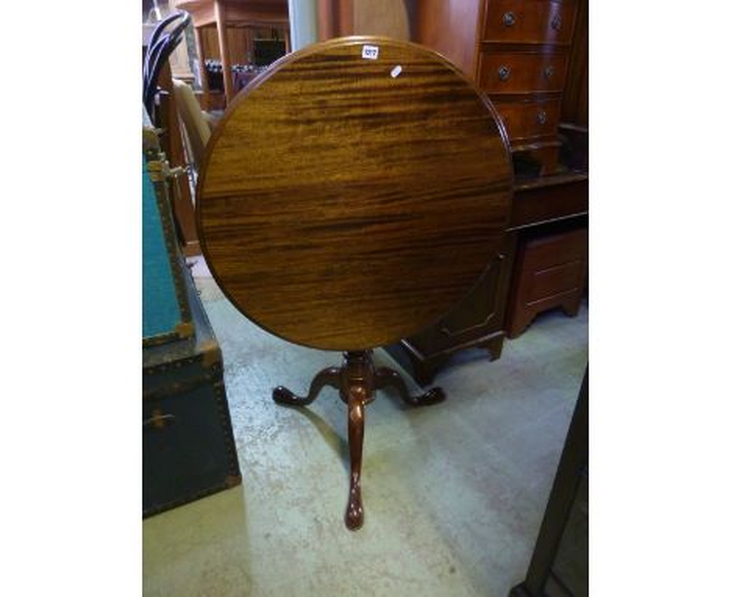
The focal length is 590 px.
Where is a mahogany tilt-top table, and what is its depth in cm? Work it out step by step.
Location: (352, 207)
Endpoints: (347, 525), (380, 38)
Apparent size = √((380 - 347)² + (525 - 38)²) = 488 px
Physical size ≈ 99.6 cm
Distance = focal length · physical size / apparent size = 590 · 99.6 / 488 = 120.4 cm
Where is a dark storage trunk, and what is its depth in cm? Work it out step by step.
Location: (177, 366)
Endpoints: (149, 125), (189, 500)
Apparent size = √((189 - 149)² + (500 - 125)²) = 377 px
Physical size ≈ 90.8 cm
Distance = focal length · physical size / apparent size = 590 · 90.8 / 377 = 142.1 cm
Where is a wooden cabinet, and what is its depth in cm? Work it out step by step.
Location: (503, 272)
Endpoints: (419, 382), (588, 175)
Apparent size = √((588 - 419)² + (382 - 175)²) = 267 px
Physical size ≈ 87.3 cm
Distance = focal length · physical size / apparent size = 590 · 87.3 / 267 = 192.9 cm
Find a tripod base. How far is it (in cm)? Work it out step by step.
Location: (356, 397)
Endpoints: (350, 529), (360, 352)
Apparent size = √((360 - 350)² + (529 - 352)²) = 177 px
Physical size ≈ 47.5 cm
Distance = focal length · physical size / apparent size = 590 · 47.5 / 177 = 158.3 cm
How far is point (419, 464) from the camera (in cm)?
166.8
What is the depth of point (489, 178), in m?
1.293
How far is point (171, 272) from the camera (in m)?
1.338
